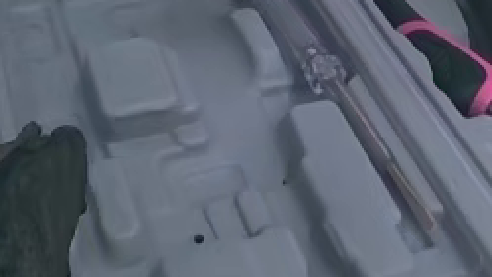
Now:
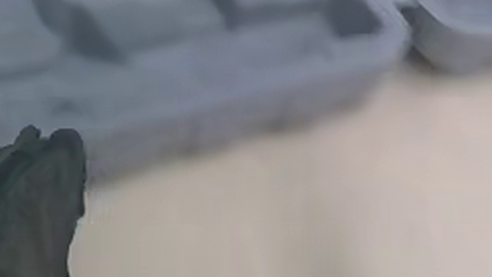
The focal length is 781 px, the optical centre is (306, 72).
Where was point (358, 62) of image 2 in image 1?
out of view
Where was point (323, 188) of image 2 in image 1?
out of view
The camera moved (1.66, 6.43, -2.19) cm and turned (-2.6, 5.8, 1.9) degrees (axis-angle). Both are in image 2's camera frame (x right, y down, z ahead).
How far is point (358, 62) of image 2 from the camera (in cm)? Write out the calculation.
Match in image 1: out of view, so can't triangulate
Depth by eye ≈ 19.6 cm
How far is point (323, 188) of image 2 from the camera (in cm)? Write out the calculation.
Match in image 1: out of view, so can't triangulate
Depth by eye ≈ 19.2 cm
